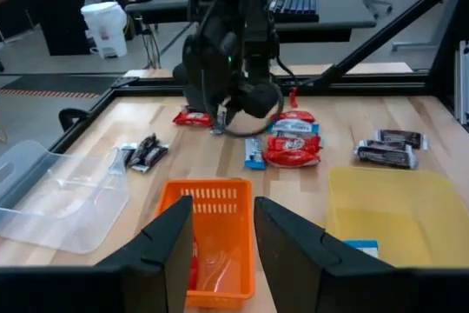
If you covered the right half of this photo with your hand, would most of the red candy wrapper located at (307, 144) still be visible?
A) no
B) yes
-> A) no
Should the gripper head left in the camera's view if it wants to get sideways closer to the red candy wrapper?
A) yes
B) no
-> B) no
